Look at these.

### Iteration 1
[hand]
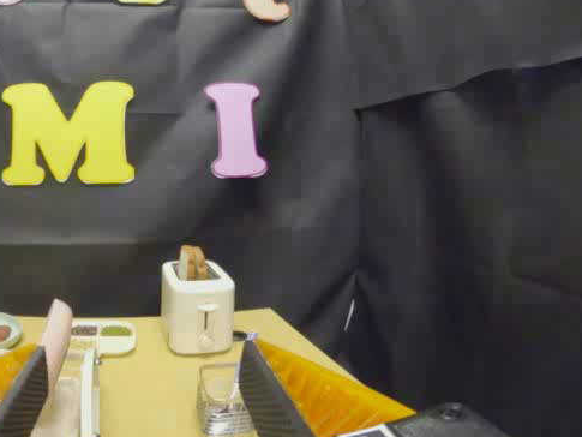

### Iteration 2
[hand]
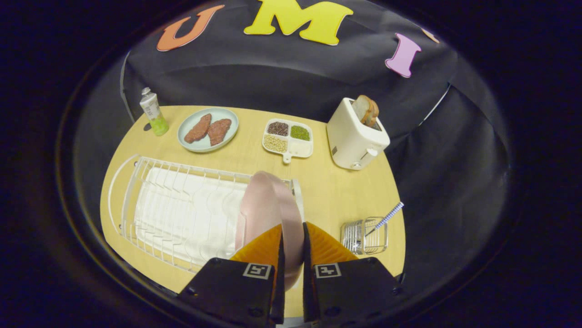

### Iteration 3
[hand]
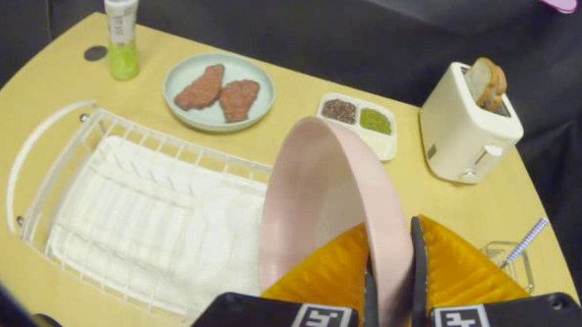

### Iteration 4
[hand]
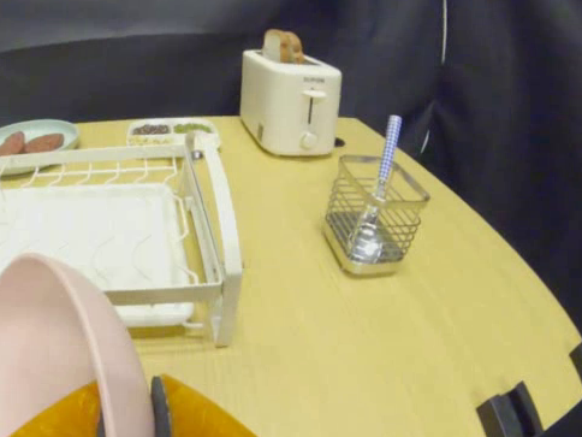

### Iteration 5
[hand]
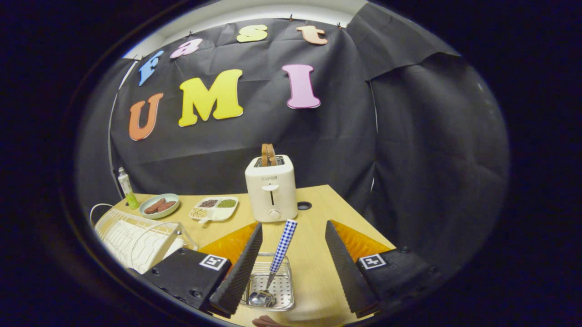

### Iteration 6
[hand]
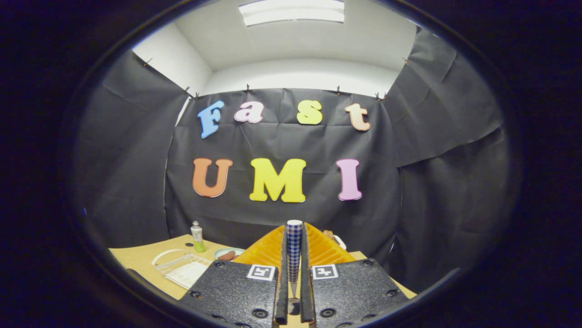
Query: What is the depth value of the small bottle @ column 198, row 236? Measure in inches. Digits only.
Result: 21.5
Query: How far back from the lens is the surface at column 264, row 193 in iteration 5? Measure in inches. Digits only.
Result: 13.4
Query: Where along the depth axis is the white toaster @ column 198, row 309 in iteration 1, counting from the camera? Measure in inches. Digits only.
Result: 27.1
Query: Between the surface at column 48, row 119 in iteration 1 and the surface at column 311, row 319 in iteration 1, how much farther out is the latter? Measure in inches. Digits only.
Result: 16.3
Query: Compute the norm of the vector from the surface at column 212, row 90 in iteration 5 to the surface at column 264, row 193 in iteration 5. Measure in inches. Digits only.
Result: 24.6
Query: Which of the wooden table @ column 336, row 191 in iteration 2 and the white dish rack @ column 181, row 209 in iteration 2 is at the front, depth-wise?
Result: white dish rack
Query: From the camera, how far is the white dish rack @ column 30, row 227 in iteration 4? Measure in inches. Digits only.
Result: 14.2
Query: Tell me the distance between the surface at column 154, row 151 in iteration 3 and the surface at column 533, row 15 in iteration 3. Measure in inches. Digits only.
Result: 34.6
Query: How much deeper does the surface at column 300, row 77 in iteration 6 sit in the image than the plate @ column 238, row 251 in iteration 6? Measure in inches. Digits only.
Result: 21.9
